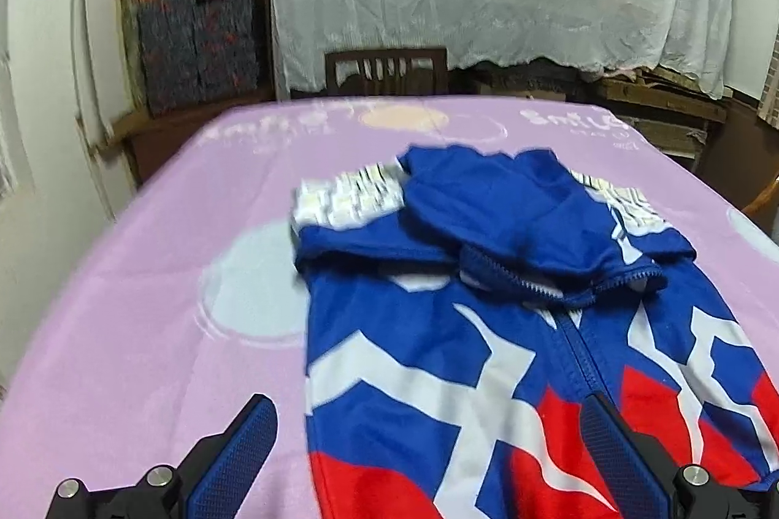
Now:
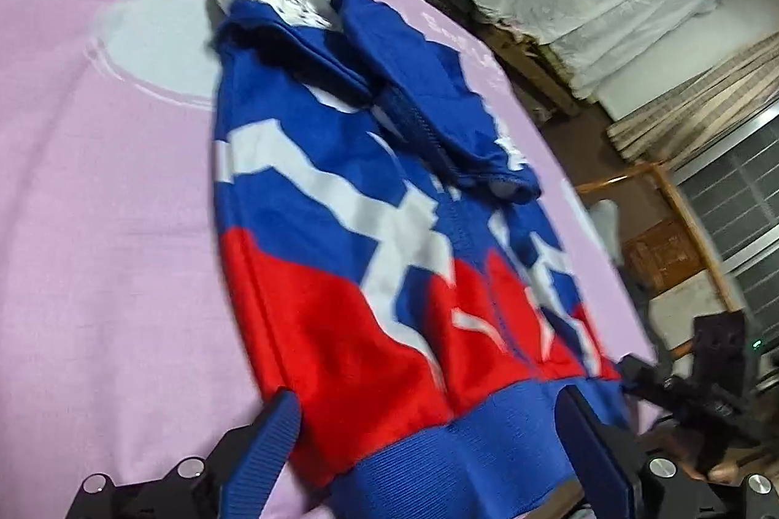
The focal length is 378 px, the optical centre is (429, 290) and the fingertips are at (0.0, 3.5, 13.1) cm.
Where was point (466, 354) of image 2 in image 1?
out of view
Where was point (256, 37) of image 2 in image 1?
[324, 260]
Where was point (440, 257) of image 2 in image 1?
[521, 426]
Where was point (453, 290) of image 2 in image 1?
[540, 454]
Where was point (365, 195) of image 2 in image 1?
[447, 381]
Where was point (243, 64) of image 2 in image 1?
[320, 288]
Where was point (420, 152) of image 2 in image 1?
[516, 297]
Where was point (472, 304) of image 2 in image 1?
[578, 458]
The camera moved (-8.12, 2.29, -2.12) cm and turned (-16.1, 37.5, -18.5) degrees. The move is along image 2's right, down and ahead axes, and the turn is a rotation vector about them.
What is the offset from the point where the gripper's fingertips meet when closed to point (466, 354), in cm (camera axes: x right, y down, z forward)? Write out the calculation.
In image 1: out of view, so can't triangulate
Depth ≈ 15.6 cm
Right of the camera = (x - centre x) × depth / focal length = (466 - 429) × 15.6 / 378 = 1.5 cm
Down from the camera = (y - centre y) × depth / focal length = (354 - 290) × 15.6 / 378 = 2.6 cm
Offset = (right, down, depth) - fingertips = (1.5, 2.6, 15.6) - (0.0, 3.5, 13.1) = (1.5, -0.9, 2.5) cm
Would the fingertips close on that exact spot? no
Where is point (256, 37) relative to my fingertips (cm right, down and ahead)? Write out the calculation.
In image 1: (324, 260)
Lens distortion: too large to triangulate
Depth ≈ 16.2 cm
Right of the camera ≈ -9.9 cm
Down from the camera ≈ -14.4 cm
Offset = (right, down, depth) - fingertips = (-9.9, -14.4, 16.2) - (0.0, 3.5, 13.1) = (-9.9, -17.9, 3.1) cm
Would the fingertips close on that exact spot? no
